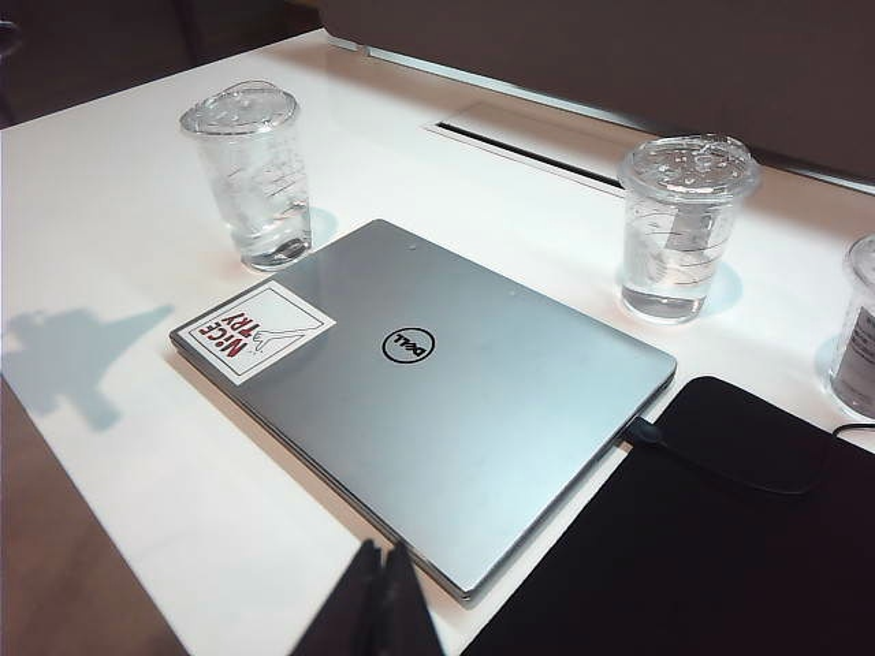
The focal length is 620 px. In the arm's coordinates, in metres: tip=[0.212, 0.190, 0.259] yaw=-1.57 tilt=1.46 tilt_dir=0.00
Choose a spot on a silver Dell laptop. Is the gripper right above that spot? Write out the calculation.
Silver Dell laptop: pixel (451, 397)
Spot straight below the gripper: below the picture
Gap right in the picture ~ 0.002 m
Gap up in the picture ~ 0.255 m
Picture right, in the arm's axes = (cos(yaw), sin(yaw)) = (cos(-1.57), sin(-1.57)) = (0.001, -1.000)
Picture up, in the arm's axes = (-sin(yaw), cos(yaw)) = (1.000, 0.001)
Move = gap right * picture right + gap up * picture up = 0.002 * (0.001, -1.000) + 0.255 * (1.000, 0.001) = (0.255, -0.002) m
Goal = tip + move = (0.212, 0.190) + (0.255, -0.002) = (0.467, 0.188) m
Length of the move = sqrt(0.255**2 + (-0.002)**2) = 0.255 m
Lined up (within 0.02 m)? 0.255 >= 0.02, so no
